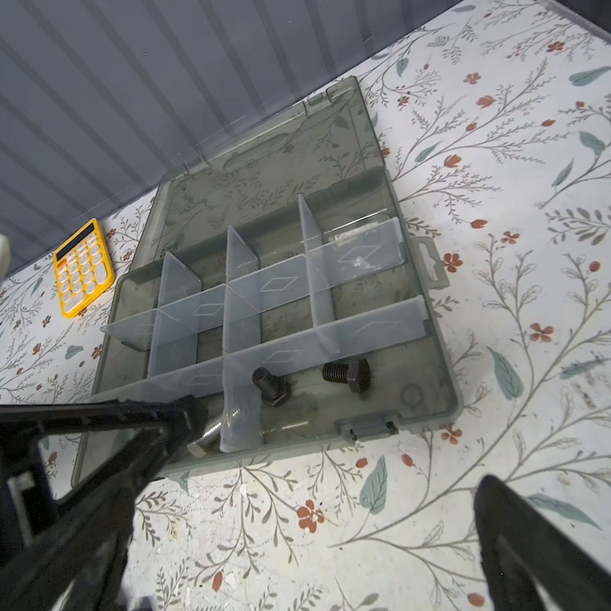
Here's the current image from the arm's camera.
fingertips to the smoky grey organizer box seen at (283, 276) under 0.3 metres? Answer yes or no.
yes
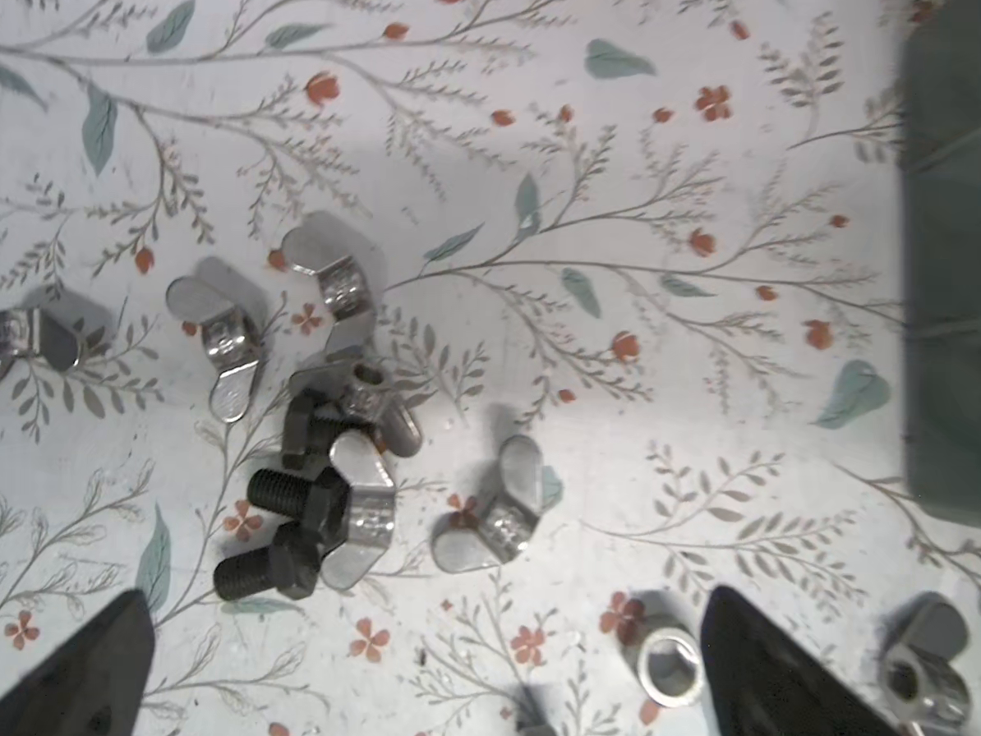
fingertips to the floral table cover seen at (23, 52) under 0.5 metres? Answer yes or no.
yes
